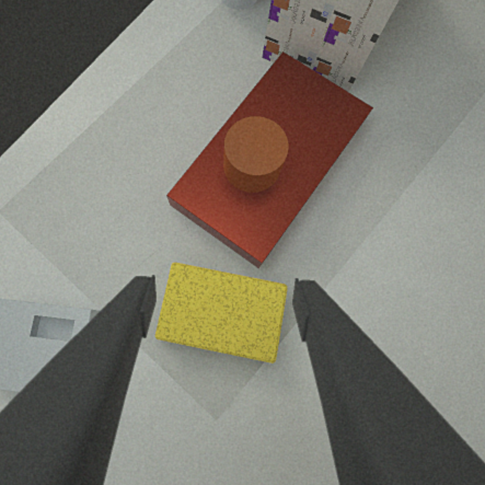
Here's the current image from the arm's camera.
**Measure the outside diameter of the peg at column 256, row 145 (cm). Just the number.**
4.8

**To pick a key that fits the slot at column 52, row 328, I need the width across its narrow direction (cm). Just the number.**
1.6

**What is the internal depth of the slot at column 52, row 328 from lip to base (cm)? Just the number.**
1.1

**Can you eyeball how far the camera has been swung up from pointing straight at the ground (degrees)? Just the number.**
13

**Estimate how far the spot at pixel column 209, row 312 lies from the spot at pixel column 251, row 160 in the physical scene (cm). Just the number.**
12.0

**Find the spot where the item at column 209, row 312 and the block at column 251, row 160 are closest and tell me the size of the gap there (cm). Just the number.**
1.2

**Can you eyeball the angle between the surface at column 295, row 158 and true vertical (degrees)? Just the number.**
90

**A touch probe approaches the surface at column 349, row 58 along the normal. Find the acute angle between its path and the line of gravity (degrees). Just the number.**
90

